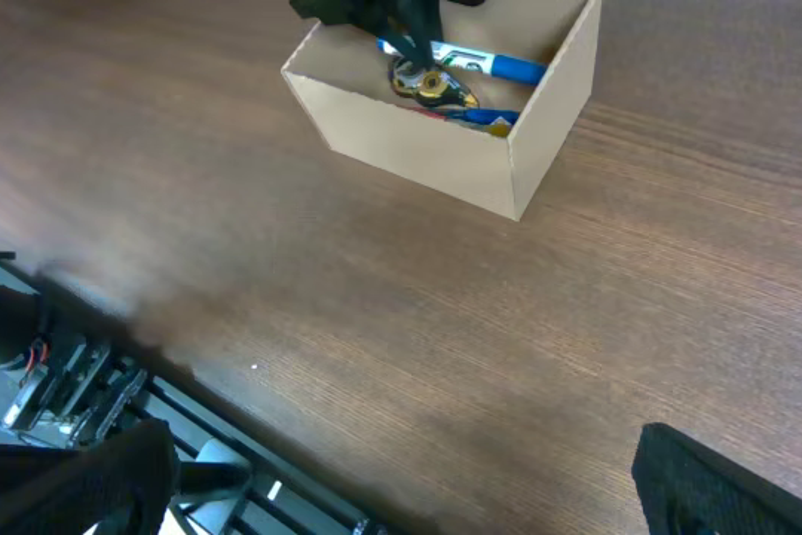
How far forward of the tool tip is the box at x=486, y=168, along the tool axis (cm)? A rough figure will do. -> Roughly 25cm ahead of the tips.
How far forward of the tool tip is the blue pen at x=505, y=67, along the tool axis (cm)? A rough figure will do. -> Roughly 36cm ahead of the tips.
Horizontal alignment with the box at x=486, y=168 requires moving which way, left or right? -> Right, I think.
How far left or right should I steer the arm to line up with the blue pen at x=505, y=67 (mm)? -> Just about 79mm right.
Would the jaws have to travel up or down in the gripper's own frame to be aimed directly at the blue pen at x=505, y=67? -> The gripper should go up.
